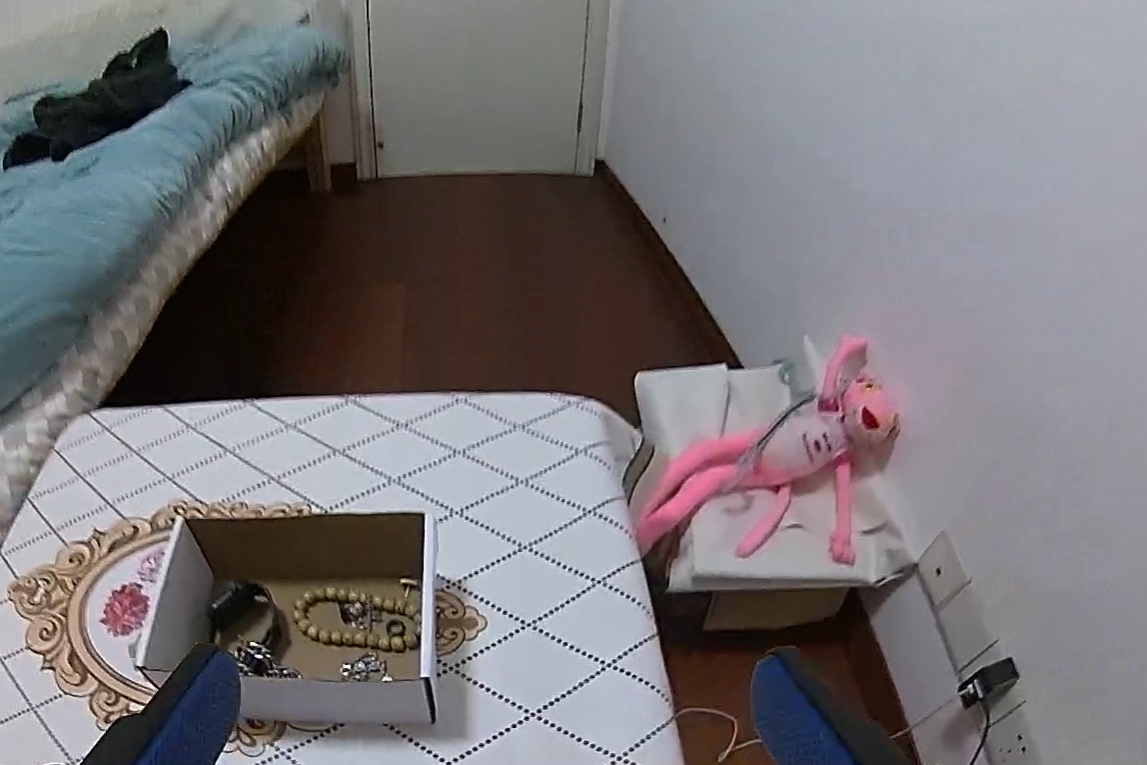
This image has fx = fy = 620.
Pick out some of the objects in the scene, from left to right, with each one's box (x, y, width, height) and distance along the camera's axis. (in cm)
1. black clothing: [3, 28, 186, 141], 116.6 cm
2. white cardboard box: [138, 512, 299, 212], 41.1 cm
3. silver jewelry: [233, 642, 68, 37], 36.9 cm
4. beaded bracelet: [294, 586, 126, 67], 40.1 cm
5. pink panther plush toy: [635, 336, 265, 229], 72.2 cm
6. black power adapter: [957, 657, 62, 52], 47.9 cm

